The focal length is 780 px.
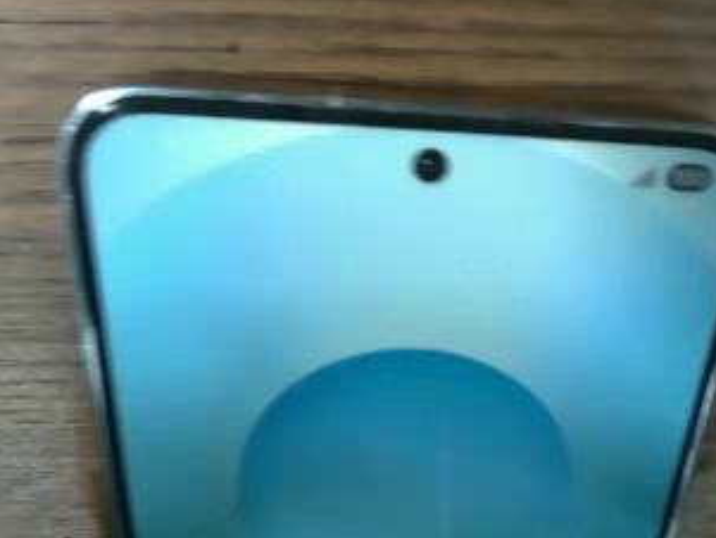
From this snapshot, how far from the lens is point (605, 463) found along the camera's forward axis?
92mm

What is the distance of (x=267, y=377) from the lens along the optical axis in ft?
0.29

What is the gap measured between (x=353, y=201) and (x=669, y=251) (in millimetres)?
34

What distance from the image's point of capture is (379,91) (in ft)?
0.27

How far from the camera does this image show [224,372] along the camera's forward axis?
8.7 cm

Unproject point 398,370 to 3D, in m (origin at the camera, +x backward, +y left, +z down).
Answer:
(-0.087, -0.005, 0.011)

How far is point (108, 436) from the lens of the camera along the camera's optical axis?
9.2 centimetres

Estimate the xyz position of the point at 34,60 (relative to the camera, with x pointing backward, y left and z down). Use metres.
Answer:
(-0.082, 0.031, -0.020)

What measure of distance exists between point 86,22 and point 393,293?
40 millimetres

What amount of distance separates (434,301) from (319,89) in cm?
2.5

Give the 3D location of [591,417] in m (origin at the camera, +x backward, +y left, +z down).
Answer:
(-0.089, -0.028, 0.018)

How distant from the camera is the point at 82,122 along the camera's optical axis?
0.255 feet

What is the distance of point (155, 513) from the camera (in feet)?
0.32

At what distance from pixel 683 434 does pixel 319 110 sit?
5.8 centimetres

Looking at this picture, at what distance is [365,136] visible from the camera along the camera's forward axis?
0.249 feet

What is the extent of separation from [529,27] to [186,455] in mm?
61

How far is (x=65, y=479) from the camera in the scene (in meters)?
0.10
